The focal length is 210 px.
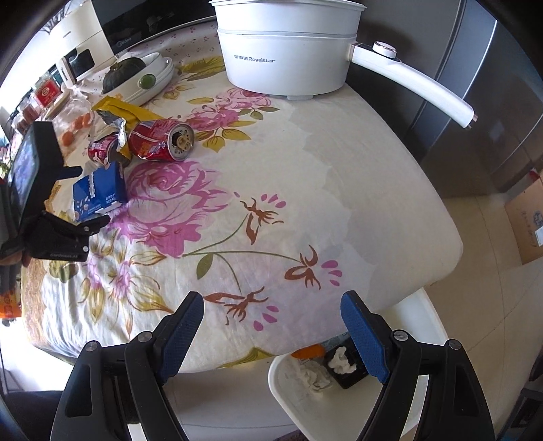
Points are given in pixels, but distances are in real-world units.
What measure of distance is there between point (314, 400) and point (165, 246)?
40.7 cm

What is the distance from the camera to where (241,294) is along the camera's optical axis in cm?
17.4

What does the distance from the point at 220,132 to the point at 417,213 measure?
0.27 meters

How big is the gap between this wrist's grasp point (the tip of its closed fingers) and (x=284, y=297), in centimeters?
4.6

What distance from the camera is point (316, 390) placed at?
13.25 inches

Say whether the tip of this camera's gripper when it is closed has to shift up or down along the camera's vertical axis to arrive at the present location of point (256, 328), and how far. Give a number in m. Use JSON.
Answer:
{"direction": "down", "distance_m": 0.038}

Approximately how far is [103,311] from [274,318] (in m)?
0.20

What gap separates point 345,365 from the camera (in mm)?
345

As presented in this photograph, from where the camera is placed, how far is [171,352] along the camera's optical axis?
0.07 metres

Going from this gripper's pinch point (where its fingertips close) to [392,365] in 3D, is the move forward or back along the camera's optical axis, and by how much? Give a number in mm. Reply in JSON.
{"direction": "back", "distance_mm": 71}

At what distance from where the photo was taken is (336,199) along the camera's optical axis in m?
0.20

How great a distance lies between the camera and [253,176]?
0.716 feet

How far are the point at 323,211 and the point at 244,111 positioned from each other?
7.72 inches

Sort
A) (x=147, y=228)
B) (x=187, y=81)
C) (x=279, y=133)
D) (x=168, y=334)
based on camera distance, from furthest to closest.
(x=187, y=81) → (x=279, y=133) → (x=147, y=228) → (x=168, y=334)

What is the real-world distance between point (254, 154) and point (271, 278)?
0.14 meters

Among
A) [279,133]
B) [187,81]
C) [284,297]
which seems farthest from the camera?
[187,81]

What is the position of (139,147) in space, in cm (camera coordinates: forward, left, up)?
(20.9, 17.0, 11.6)

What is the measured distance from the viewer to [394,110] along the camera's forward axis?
1.125ft

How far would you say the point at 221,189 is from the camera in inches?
8.41

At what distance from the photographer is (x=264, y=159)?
0.745 ft

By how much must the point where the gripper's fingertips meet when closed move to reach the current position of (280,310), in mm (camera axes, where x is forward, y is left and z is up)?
(39, -5, -24)

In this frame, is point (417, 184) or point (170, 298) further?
point (417, 184)

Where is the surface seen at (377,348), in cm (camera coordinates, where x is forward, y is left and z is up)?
(6.7, -4.2, -4.4)

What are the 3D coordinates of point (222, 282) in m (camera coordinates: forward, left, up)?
(0.178, 0.045, -0.039)

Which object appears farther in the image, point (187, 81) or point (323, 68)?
point (187, 81)

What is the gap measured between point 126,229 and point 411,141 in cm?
51.4

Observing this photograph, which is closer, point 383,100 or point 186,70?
point 186,70
